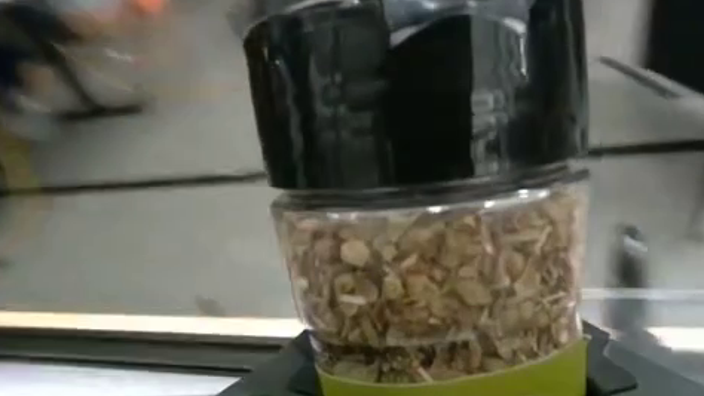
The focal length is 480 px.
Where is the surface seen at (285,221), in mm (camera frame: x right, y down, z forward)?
(-9, 3, 66)

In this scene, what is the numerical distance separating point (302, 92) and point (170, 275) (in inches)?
71.25

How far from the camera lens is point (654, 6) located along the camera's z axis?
1.26 m

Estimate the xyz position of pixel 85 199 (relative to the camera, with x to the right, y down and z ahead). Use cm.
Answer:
(-121.3, 1.0, 229.0)

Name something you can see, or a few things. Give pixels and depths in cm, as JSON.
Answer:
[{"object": "oregano jar", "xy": [429, 246], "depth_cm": 5.6}, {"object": "black cap", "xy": [416, 83], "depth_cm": 5.6}]

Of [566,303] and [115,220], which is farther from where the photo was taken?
[115,220]

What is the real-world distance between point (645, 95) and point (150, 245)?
2.00 meters

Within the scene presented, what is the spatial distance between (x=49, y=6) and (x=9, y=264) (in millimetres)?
1369

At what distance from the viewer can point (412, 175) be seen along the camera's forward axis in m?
0.06

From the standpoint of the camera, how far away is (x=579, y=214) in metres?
0.06

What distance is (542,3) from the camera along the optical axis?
2.28 inches

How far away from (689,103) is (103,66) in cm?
290.6

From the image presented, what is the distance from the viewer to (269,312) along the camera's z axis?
1.47m

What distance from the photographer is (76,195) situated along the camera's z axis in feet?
7.71

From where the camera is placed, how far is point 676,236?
127.9 centimetres

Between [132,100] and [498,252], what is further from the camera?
[132,100]

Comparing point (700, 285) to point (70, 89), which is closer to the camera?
point (700, 285)

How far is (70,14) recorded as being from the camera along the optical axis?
2.69 meters
